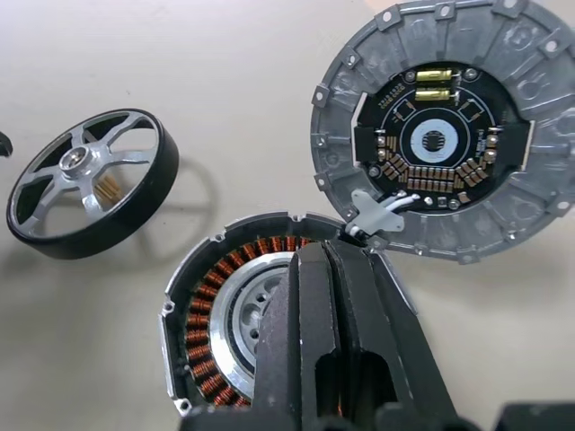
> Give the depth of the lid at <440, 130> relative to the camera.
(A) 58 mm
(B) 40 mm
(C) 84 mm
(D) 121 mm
(D)
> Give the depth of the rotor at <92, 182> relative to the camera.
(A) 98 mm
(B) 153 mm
(B)
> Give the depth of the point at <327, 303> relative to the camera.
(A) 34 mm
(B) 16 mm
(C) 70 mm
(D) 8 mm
(C)
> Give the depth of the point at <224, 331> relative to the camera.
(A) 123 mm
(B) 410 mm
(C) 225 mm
(A)
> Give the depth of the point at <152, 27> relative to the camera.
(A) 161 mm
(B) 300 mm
(B)
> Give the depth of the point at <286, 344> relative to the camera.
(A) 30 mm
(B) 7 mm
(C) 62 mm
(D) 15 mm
(C)
